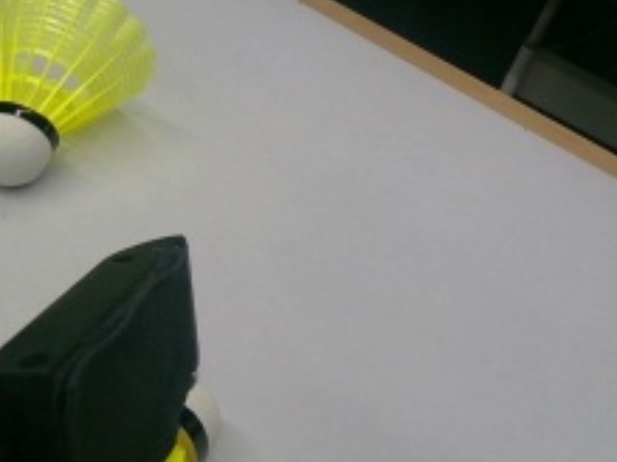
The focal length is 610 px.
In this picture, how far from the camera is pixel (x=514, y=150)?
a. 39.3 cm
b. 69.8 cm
a.
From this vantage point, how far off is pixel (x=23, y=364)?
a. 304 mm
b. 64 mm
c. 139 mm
b.
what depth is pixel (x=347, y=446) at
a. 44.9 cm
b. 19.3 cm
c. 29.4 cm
b.
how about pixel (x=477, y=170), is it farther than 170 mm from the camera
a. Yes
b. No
a.
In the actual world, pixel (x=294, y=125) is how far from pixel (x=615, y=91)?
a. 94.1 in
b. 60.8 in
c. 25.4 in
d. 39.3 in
b.
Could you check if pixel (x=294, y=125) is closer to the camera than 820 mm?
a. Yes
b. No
a.
